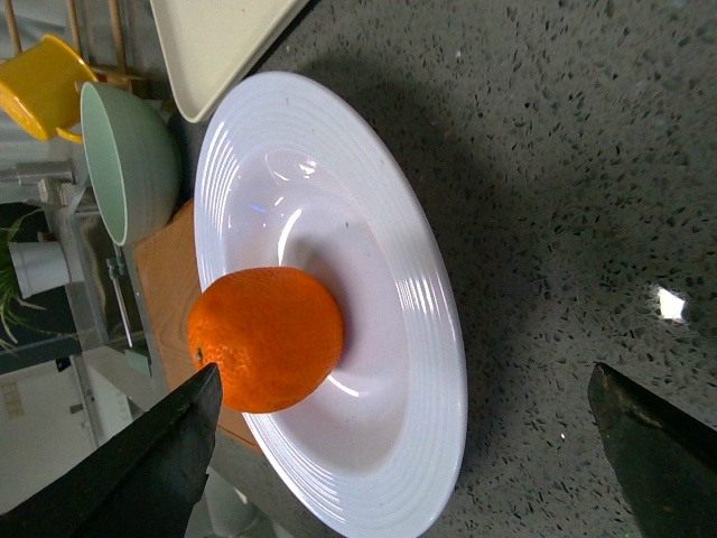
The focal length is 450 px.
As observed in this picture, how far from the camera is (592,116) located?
0.392 ft

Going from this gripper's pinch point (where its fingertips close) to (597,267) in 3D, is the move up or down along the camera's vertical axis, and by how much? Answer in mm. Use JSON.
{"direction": "up", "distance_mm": 25}

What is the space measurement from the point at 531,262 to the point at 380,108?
0.290 ft

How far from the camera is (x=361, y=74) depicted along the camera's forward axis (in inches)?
7.37

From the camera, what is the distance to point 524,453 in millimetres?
162

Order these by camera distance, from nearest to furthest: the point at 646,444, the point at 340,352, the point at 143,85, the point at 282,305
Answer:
the point at 646,444 < the point at 282,305 < the point at 340,352 < the point at 143,85

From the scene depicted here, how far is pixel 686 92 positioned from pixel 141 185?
0.340 metres

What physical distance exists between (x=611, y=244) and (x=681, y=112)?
1.41 inches

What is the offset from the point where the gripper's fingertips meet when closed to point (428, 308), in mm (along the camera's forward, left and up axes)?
(38, -14, 12)

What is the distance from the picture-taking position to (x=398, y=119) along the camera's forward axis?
0.175 metres

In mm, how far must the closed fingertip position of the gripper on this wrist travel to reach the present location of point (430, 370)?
48

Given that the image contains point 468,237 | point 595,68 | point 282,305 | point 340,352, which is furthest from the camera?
point 340,352

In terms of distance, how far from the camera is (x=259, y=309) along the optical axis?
0.196 metres

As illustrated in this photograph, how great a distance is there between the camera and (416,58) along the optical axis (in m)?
0.162

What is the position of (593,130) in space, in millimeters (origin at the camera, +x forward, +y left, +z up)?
(120, -63, 39)

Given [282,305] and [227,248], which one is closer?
[282,305]

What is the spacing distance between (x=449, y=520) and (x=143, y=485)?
172 mm

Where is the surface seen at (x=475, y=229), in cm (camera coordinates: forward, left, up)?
(15.7, -4.1, 1.6)

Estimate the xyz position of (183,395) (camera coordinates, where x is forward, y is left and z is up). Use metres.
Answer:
(0.087, 0.034, -0.024)

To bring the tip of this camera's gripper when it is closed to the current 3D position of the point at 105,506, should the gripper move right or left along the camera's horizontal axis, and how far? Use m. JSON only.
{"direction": "left", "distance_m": 0.043}

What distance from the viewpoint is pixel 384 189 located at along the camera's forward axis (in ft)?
0.464

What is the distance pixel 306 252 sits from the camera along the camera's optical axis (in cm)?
24.3

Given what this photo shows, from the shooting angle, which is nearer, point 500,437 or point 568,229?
point 568,229

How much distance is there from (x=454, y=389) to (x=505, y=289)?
40 millimetres

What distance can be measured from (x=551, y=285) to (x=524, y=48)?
0.234 feet

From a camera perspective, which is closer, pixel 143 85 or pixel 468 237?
pixel 468 237

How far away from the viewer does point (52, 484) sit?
65mm
